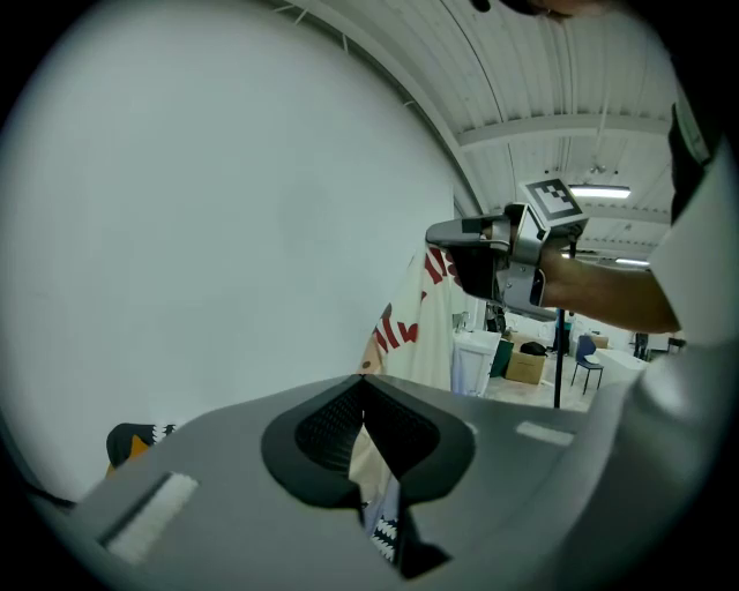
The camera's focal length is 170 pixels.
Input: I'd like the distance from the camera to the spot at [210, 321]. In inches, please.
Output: Looks like 15.0 inches.
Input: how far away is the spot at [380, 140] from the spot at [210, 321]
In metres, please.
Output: They're about 1.152 metres apart.
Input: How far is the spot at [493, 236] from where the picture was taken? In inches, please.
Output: The depth is 6.4 inches.
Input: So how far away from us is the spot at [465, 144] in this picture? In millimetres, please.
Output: It's roughly 1216 millimetres from the lens.
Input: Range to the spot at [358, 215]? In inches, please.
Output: Roughly 28.9 inches from the viewpoint.
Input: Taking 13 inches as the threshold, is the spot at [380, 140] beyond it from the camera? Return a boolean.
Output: True
